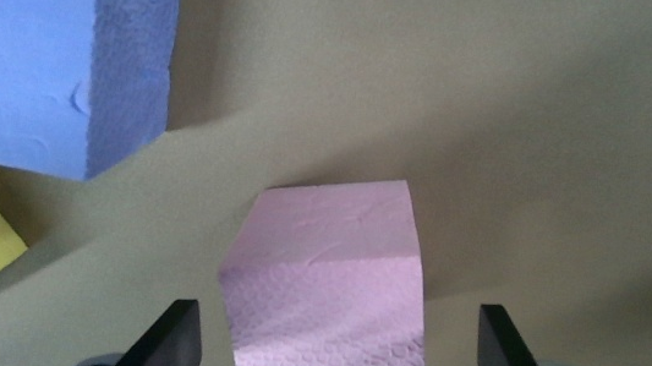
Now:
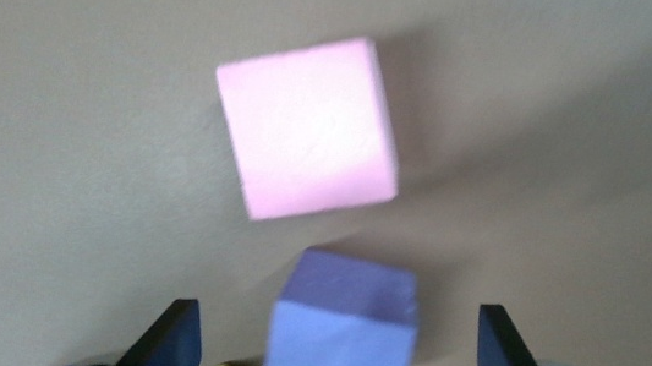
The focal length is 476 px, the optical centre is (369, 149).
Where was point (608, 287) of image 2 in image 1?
[460, 5]
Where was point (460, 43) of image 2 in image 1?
out of view
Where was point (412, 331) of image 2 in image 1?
out of view
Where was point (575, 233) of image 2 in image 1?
out of view
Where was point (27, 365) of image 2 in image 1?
out of view
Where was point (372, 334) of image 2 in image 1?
out of view
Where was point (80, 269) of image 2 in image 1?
out of view
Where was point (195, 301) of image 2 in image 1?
on the gripper
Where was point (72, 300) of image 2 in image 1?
out of view
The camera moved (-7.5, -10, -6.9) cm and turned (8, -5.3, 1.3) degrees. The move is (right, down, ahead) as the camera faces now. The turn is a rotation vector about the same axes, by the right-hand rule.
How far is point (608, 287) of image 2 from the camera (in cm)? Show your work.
In image 1: (460, 5)
Lens distortion: small
Corrected for the turn = (460, 5) rotated by (-8, 5.3, -1.3) degrees = (500, 70)
Disparity in y = 70 − 287 = -217 px
Pixels from centre = 70 − 149 = -79 px
Depth = (focal length × move down − pixels from centre × move ahead) / disparity = (476 × (-10) − (-79) × (-6.9)) / (-217) = (-4760 − 545.1) / (-217) = -5305.1 / (-217) = 24.4 cm
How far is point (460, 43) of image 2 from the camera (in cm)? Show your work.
In image 1: out of view, so can't triangulate
Estimated depth ≈ 23.1 cm
